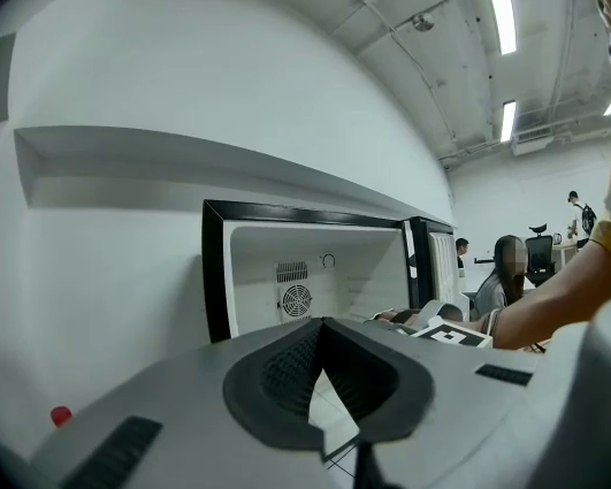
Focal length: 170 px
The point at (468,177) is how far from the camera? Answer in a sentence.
From the viewpoint of this photo, the point at (468,177) is 290.0 cm away.
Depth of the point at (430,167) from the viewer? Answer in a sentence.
From the look of it, the point at (430,167) is 198.4 cm from the camera.
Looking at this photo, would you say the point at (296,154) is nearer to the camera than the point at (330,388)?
no
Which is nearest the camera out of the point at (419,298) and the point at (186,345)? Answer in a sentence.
Checking the point at (419,298) against the point at (186,345), the one with less depth is the point at (419,298).
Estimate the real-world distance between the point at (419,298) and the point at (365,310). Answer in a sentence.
In the real scene, the point at (419,298) and the point at (365,310) are separated by 15.7 cm, point to point.
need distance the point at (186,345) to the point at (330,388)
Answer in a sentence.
As the crow flies, the point at (186,345) to the point at (330,388) is 39.9 cm.
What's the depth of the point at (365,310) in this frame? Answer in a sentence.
The depth at the point at (365,310) is 45.4 cm.
